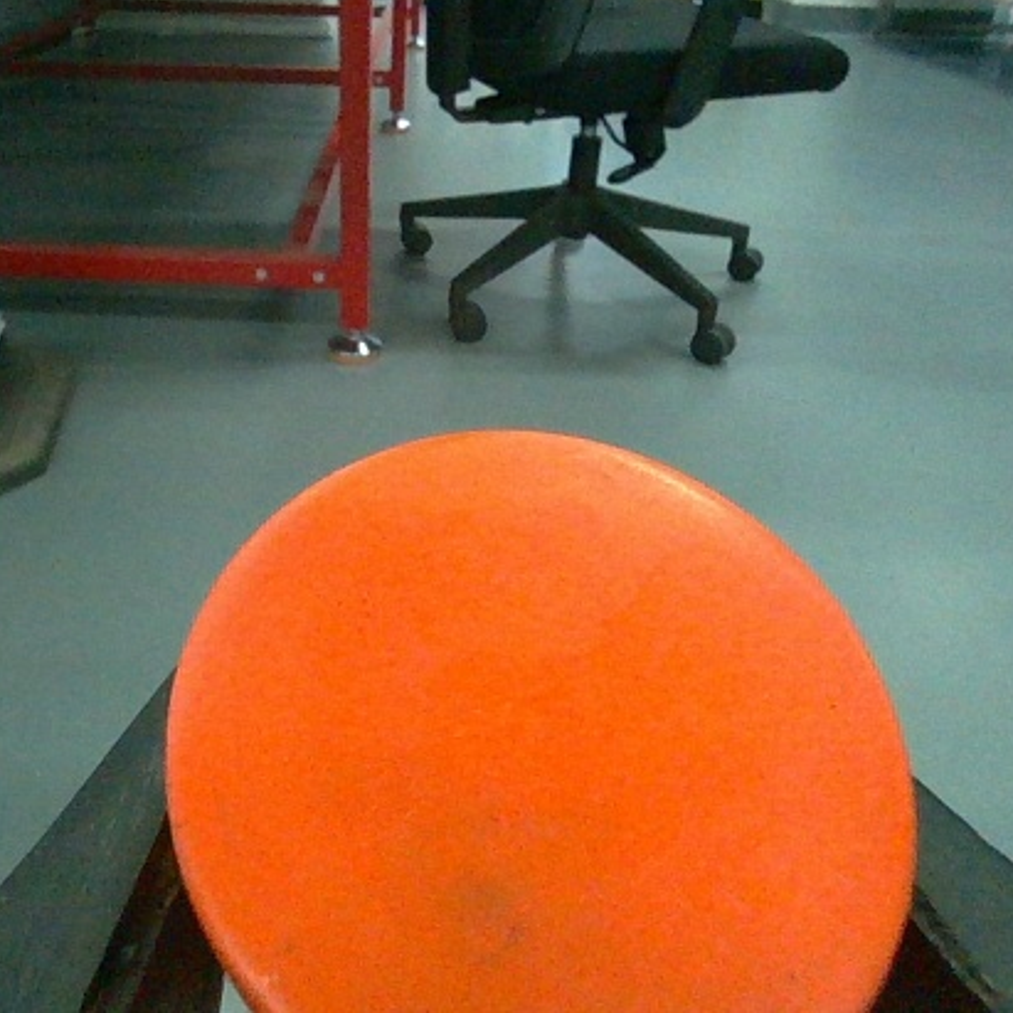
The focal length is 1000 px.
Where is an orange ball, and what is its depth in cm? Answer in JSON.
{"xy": [541, 745], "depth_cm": 6.1}
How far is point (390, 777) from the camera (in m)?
0.061
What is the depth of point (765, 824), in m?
0.061
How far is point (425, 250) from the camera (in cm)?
182.5
